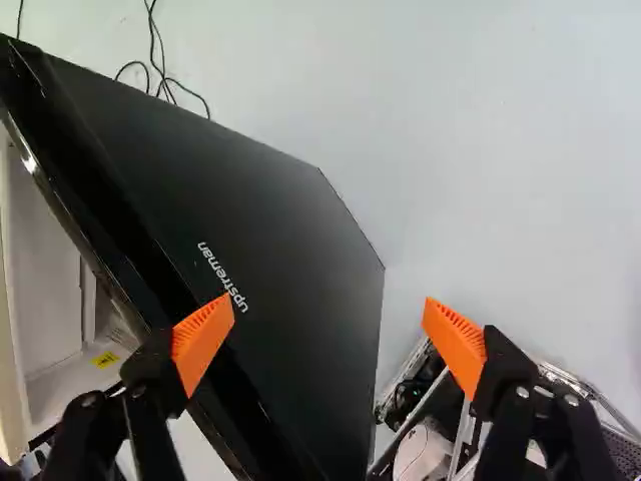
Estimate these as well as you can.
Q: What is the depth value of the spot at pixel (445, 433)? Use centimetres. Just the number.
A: 57.1
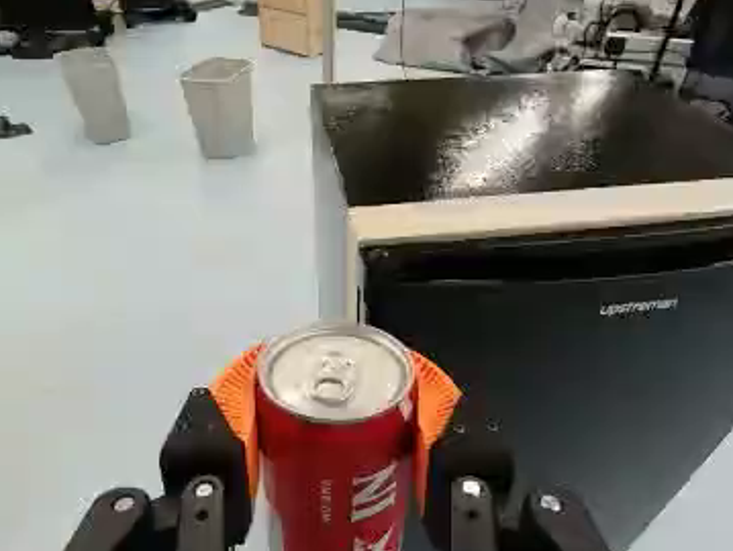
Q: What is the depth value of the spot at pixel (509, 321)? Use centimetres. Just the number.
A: 41.6
